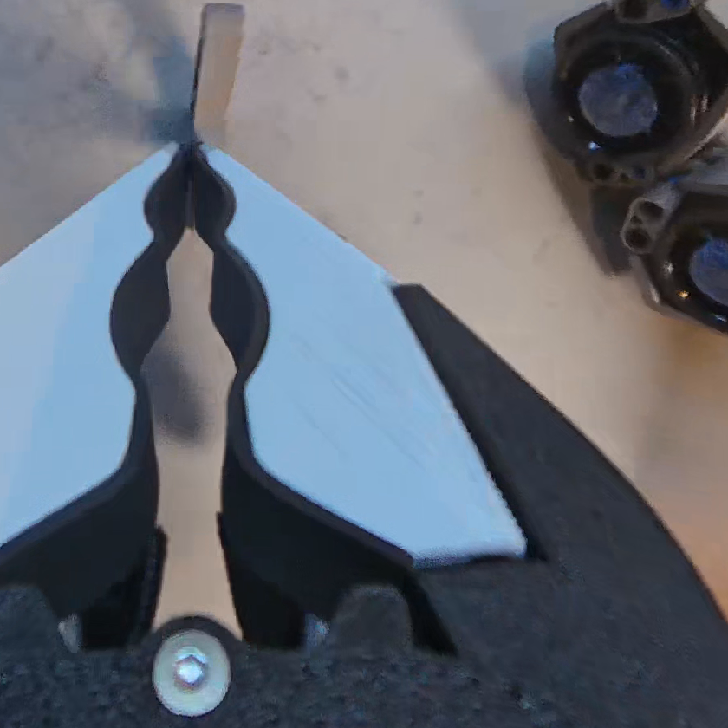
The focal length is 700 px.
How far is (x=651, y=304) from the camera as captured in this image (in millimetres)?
184

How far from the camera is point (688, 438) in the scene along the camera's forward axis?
0.666 ft

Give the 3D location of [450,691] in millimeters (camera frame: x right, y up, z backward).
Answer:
(5, -23, -59)

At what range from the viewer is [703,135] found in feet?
0.507

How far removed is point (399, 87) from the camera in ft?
0.548

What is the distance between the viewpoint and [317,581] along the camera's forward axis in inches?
3.06

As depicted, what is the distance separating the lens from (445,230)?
0.575 feet

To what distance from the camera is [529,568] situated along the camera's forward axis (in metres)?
0.073

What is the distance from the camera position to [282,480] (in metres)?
0.074

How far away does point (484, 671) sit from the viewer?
0.065 m
